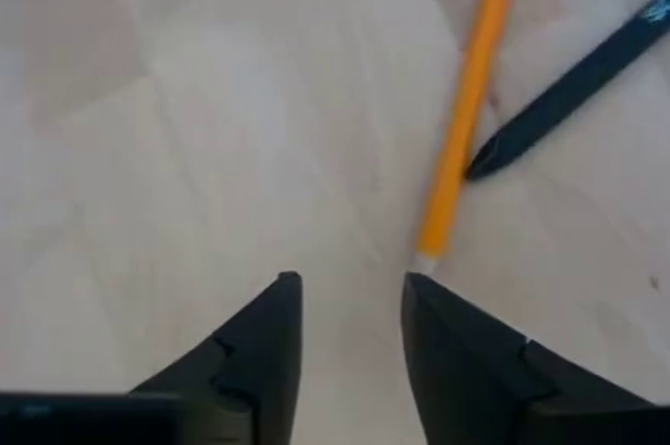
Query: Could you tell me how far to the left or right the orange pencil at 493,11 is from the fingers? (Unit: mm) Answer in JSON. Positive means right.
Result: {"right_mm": 48}
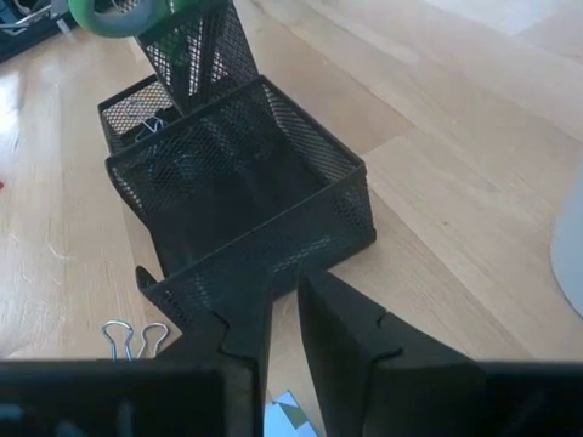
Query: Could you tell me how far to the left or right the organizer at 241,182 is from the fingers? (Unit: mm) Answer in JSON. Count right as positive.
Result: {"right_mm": -17}
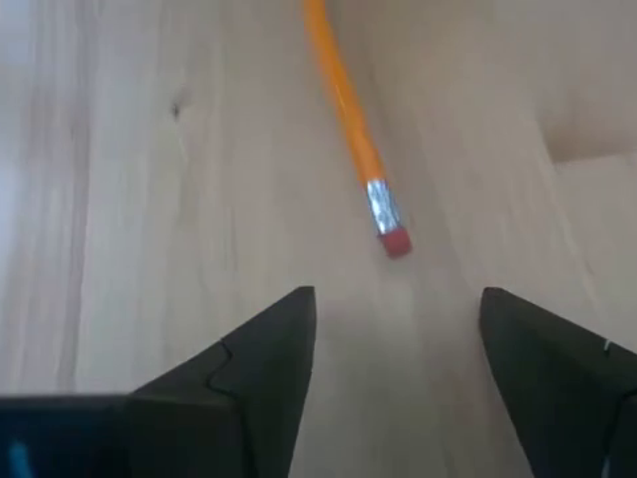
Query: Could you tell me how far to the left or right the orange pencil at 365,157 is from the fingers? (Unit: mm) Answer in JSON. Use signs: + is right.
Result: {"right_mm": -11}
